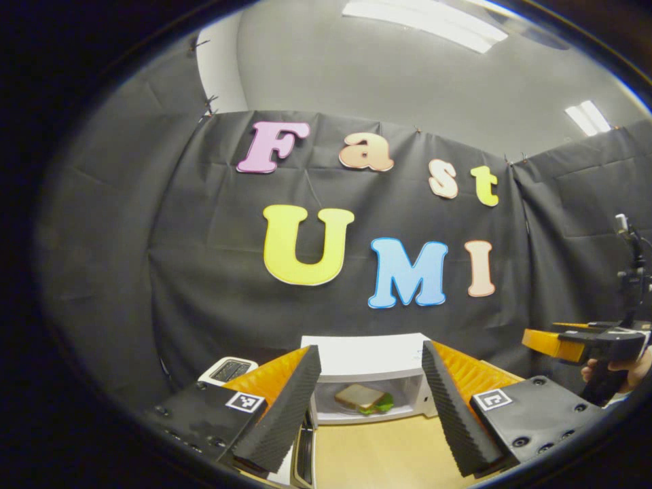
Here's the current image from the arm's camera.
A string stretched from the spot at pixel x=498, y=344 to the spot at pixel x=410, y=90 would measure 249.7 centimeters.
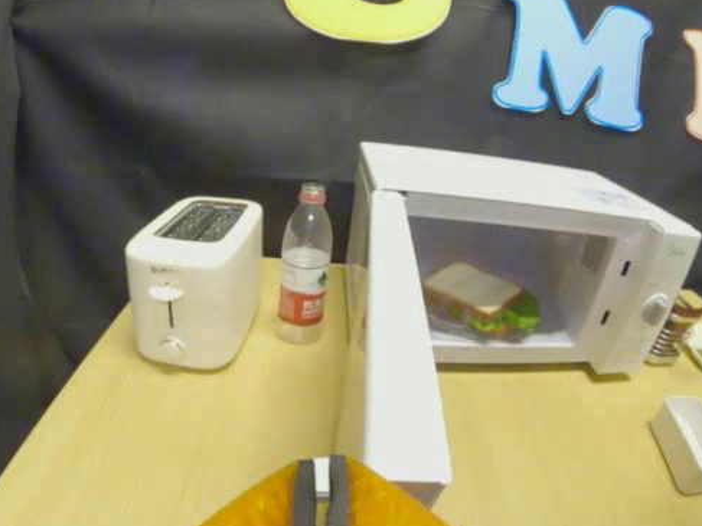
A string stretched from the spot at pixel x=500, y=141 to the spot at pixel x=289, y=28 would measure 46.0 centimeters.
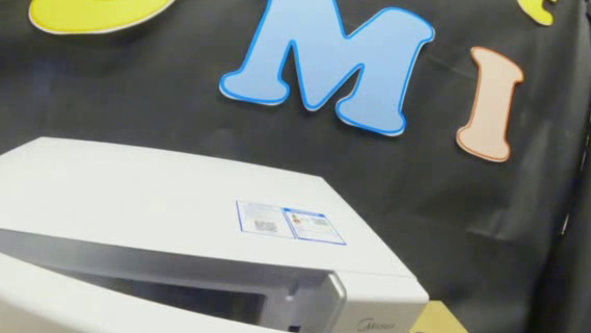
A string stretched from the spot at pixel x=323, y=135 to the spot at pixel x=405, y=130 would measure 16.9 centimeters.
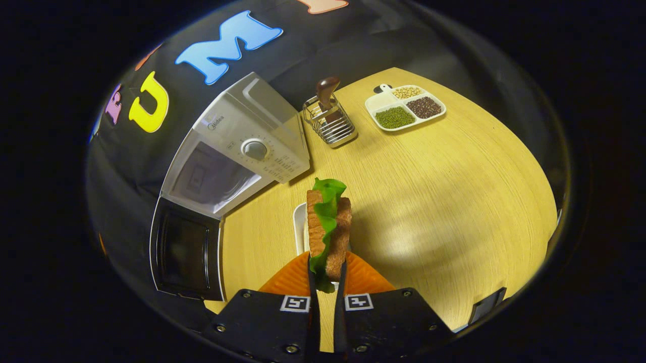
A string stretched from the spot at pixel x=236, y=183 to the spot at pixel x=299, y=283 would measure 41.2 centimeters.
